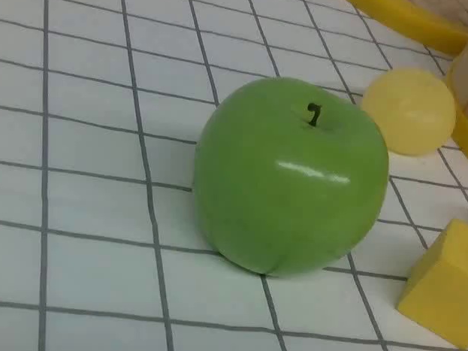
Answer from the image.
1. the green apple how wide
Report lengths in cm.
7.6
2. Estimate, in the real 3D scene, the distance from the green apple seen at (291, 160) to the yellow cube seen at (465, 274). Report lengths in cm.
9.2
